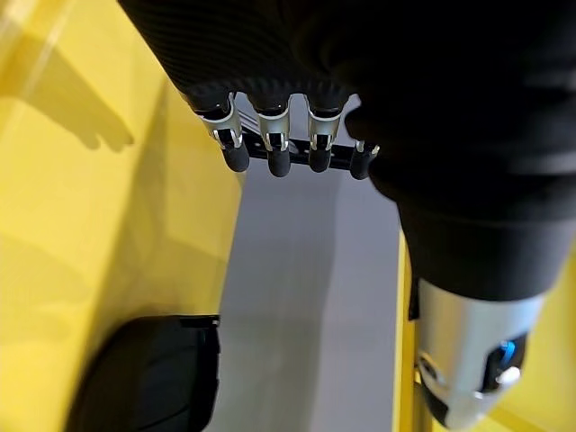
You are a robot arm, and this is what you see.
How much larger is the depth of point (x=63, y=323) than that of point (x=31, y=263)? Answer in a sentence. Depth difference is 0.025 meters.
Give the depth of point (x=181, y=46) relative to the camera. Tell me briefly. About 0.081 meters.
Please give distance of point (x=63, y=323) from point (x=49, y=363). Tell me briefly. Somewhere around 0.022 meters.
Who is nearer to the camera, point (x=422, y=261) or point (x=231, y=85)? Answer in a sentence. I'd say point (x=422, y=261).
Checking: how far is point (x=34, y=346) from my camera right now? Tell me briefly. Around 0.149 meters.
